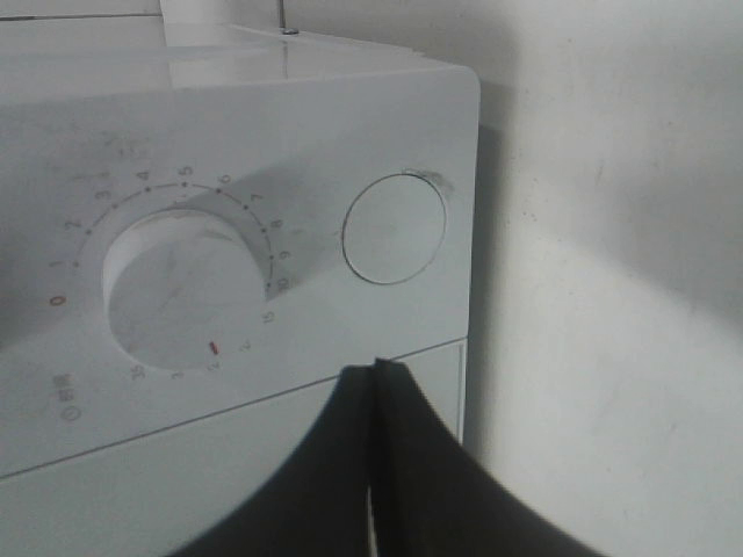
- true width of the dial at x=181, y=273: 3.6 cm
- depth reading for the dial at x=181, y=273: 13.8 cm
